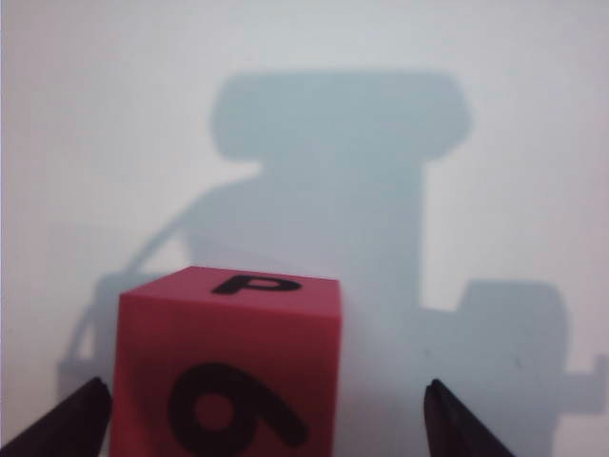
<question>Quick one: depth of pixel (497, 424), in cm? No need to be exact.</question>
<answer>14</answer>
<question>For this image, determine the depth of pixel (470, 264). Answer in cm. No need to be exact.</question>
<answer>14</answer>
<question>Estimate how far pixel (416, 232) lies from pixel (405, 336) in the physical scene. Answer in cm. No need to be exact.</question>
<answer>3</answer>
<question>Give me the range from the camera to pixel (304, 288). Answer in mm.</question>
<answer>127</answer>
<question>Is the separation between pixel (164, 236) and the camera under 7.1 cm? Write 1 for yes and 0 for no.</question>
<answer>0</answer>
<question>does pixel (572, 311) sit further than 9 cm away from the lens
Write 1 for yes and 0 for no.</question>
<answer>1</answer>
